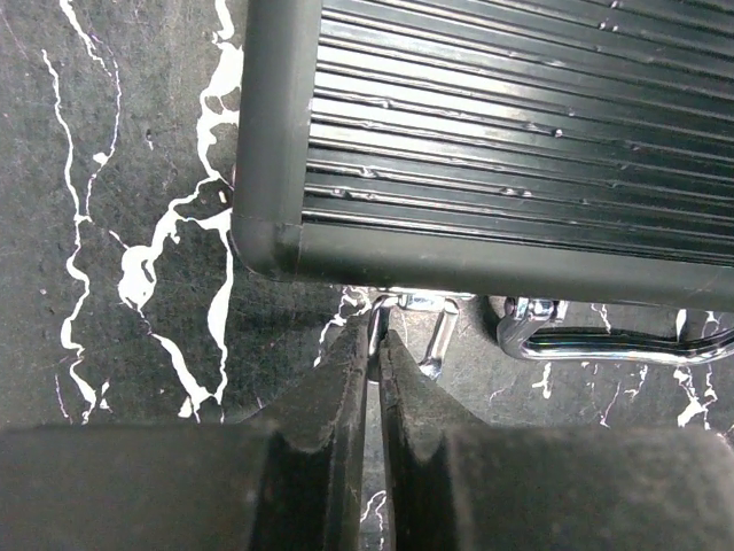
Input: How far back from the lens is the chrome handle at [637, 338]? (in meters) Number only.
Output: 0.204
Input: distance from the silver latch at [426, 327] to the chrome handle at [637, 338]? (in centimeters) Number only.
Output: 9.3
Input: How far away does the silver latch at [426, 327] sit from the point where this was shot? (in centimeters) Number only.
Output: 18.7
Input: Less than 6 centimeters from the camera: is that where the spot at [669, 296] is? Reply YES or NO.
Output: NO
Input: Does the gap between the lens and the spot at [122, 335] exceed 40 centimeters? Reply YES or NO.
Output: NO
